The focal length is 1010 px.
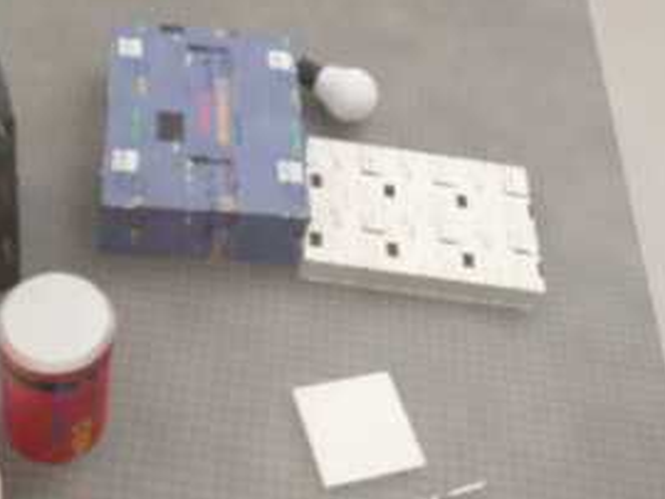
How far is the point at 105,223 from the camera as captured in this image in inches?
27.83

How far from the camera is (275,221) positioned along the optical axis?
723 mm

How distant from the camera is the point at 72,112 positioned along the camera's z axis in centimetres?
81.3

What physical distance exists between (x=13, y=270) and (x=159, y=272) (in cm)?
10.7

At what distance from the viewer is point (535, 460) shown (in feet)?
2.336

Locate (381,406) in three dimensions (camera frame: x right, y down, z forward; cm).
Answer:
(3.3, 10.7, 70.2)

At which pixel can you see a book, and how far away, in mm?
[419,226], 786 mm

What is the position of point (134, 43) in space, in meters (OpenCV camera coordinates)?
(-0.159, -0.166, 0.793)

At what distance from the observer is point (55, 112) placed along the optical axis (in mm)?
809

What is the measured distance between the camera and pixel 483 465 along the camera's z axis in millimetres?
701

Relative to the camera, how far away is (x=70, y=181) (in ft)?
2.524

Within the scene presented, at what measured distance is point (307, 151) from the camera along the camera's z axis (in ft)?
2.652

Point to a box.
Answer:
(203, 146)
